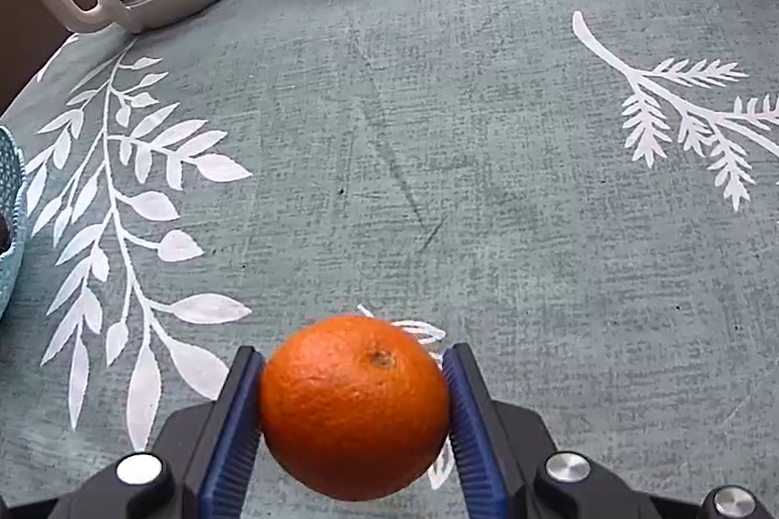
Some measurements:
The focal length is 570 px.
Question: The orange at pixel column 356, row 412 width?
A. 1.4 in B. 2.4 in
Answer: A. 1.4 in

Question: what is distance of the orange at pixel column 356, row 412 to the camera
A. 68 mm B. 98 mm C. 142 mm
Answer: B. 98 mm

